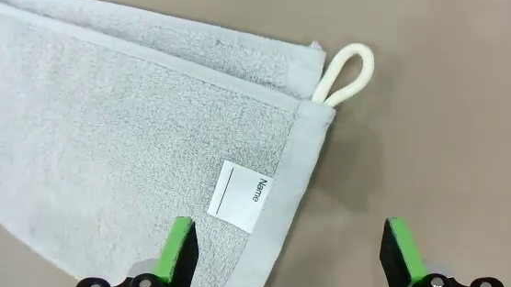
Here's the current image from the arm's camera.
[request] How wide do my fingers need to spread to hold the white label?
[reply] 2.7 cm
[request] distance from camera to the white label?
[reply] 17.0 cm
